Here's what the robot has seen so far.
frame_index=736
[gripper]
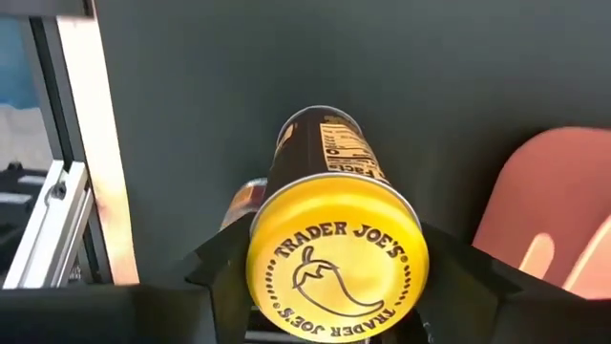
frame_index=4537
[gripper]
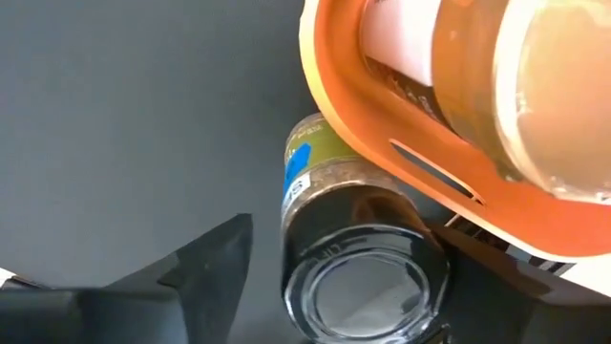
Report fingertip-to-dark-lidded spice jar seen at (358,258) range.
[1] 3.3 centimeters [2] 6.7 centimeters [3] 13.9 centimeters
[1] 3.3 centimeters
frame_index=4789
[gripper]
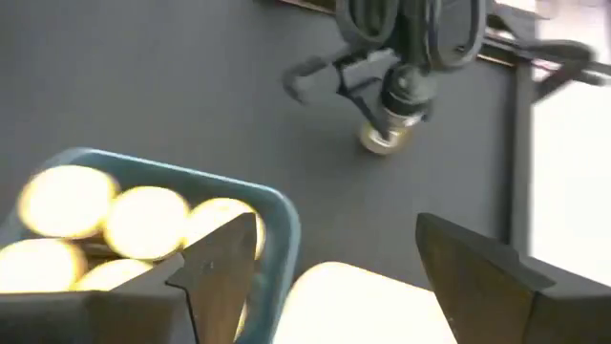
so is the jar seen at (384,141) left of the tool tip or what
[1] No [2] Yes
[1] No
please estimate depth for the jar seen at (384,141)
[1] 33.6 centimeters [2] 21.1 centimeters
[1] 33.6 centimeters
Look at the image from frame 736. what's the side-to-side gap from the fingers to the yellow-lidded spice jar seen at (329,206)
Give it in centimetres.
Left by 0.5 centimeters
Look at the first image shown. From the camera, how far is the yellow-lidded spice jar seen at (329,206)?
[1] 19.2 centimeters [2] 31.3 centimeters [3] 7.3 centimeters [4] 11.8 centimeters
[3] 7.3 centimeters
